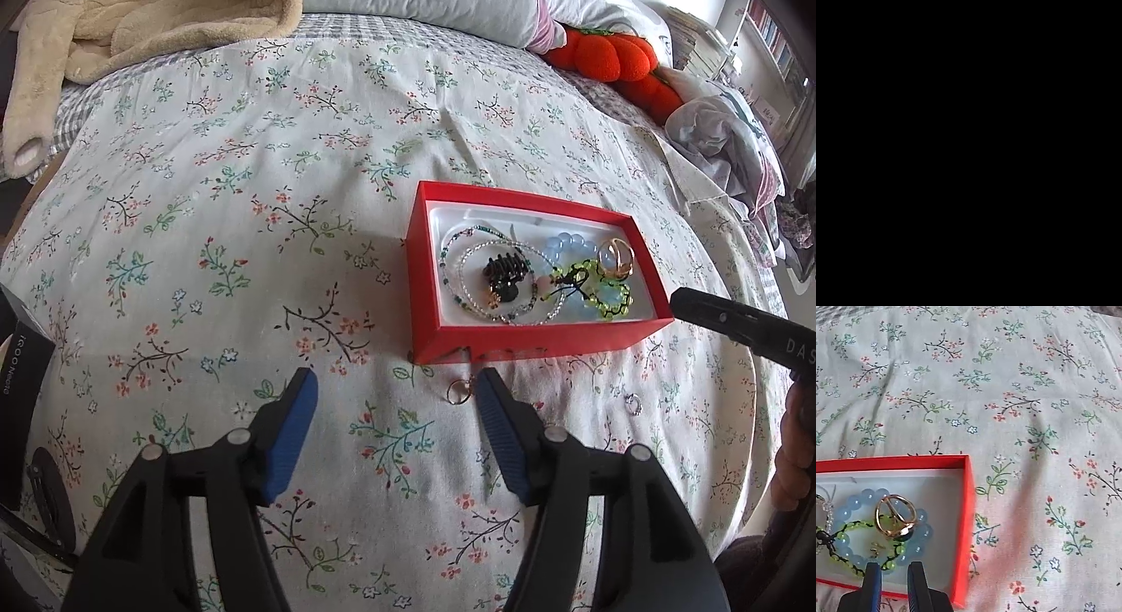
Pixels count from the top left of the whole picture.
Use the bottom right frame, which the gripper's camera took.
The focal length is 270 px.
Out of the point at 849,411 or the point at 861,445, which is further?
the point at 849,411

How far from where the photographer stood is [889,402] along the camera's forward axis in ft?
0.95

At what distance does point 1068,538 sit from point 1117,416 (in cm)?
15.3

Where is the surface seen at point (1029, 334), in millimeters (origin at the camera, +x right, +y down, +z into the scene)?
(94, -174, 341)

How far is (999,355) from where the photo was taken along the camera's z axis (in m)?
0.34

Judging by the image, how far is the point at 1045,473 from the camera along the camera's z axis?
0.731ft

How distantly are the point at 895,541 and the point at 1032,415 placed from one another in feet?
0.60

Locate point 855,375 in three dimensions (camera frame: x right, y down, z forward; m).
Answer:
(-0.156, -0.127, 0.351)

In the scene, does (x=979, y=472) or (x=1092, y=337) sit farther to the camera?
(x=1092, y=337)

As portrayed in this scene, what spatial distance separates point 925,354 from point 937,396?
10.1cm

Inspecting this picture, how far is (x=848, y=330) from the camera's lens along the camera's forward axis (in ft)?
1.19

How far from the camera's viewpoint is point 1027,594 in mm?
172

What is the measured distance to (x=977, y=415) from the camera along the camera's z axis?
26.5 centimetres

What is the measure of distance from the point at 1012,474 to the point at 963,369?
6.77 inches

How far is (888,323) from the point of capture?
362 millimetres

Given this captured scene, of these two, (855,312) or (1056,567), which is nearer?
(1056,567)

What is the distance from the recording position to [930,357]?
1.150 feet
